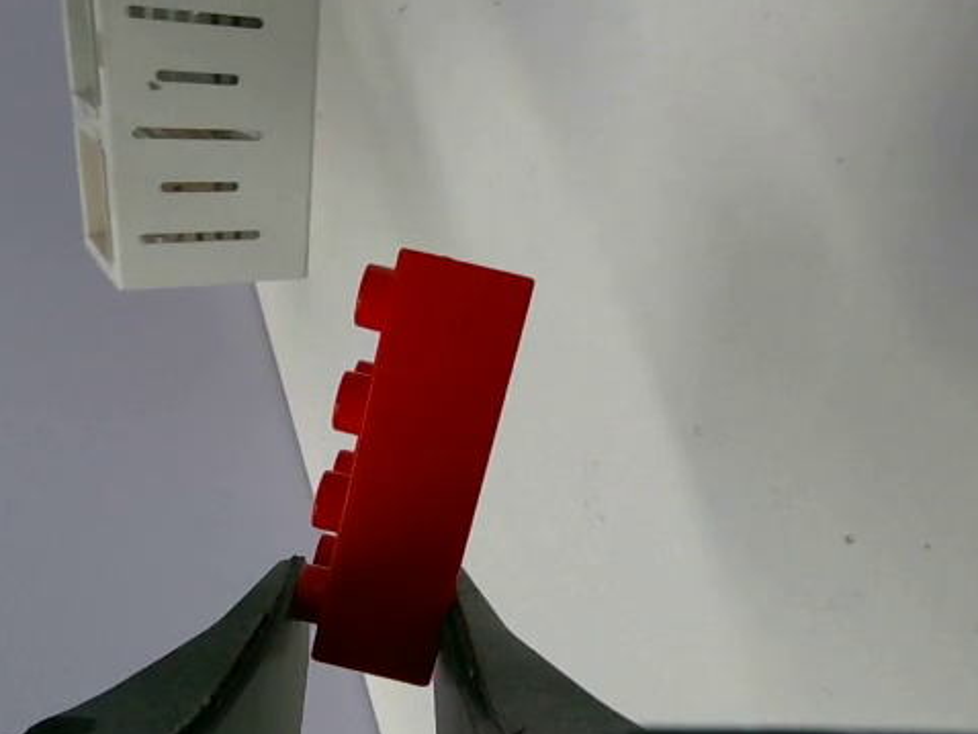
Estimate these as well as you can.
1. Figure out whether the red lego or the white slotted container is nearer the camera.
the red lego
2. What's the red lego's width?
~2.0 cm
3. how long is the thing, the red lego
~6.3 cm
